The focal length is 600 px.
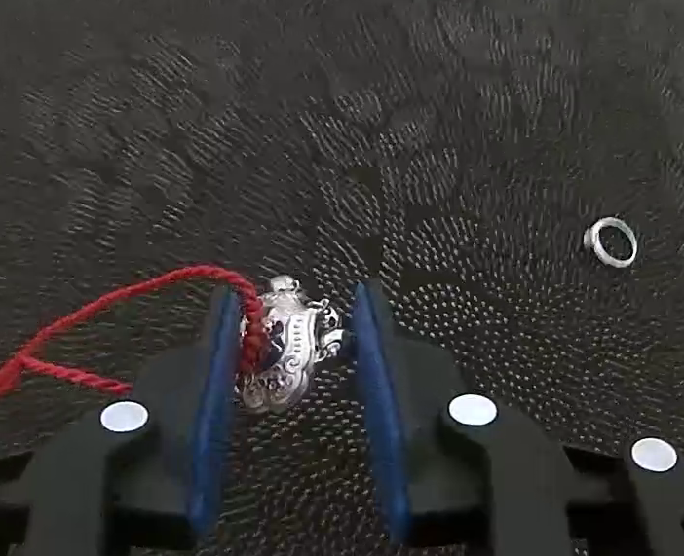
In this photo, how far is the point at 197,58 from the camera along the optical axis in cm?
22.1

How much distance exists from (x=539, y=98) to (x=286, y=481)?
0.572 ft

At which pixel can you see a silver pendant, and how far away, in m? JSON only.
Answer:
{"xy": [286, 344], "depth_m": 0.140}

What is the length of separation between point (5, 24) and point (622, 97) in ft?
0.922

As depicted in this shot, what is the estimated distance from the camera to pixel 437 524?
2.88 inches

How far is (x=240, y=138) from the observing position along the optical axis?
0.673 feet

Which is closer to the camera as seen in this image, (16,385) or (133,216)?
(16,385)

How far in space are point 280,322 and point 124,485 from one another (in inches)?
2.94

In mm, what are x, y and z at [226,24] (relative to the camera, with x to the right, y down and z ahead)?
(-48, -106, 232)

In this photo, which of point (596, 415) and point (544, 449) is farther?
point (596, 415)

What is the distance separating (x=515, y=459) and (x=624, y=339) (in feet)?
0.429

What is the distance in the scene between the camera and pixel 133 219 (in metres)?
0.187

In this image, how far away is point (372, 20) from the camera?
241mm

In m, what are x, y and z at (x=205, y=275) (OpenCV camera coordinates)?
(-0.041, 0.000, 0.179)

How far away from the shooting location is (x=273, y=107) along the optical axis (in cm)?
21.3

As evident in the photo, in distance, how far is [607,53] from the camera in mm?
248

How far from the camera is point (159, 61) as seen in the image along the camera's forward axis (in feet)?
0.717

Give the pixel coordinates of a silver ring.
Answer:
(613,243)

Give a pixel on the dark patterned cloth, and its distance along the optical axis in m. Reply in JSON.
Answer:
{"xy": [286, 64], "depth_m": 0.224}

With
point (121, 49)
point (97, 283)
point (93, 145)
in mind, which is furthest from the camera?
point (121, 49)
